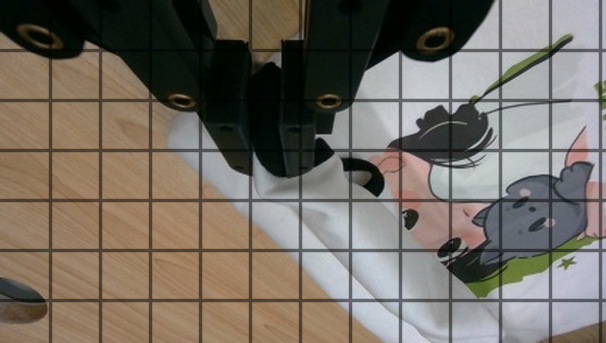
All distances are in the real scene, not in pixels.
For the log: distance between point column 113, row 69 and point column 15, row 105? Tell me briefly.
About 5.1 cm apart.
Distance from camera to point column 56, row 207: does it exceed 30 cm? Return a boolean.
False
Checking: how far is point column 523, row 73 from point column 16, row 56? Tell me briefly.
I'd say 22.5 cm.
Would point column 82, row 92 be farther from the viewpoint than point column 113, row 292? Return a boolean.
False
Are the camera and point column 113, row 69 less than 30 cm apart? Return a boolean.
True
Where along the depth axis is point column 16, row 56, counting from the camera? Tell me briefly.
Estimated at 13.0 cm.
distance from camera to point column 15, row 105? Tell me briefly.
It's about 14.0 cm away.
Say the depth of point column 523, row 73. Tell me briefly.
It's roughly 14.5 cm from the lens.
